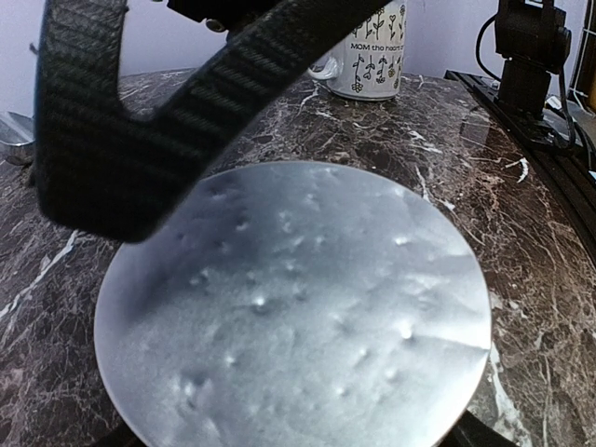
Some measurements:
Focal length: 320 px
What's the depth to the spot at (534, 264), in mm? Maybe 143 mm.
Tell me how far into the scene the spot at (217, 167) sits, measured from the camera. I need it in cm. It's roughly 22 cm from the lens.
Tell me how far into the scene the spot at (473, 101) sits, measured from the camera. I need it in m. It's roughly 0.35 m from the lens.
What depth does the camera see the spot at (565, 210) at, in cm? The spot at (565, 210) sits about 18 cm away.
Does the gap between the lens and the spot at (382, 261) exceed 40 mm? yep
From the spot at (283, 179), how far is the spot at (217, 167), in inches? Somewhere around 6 in.
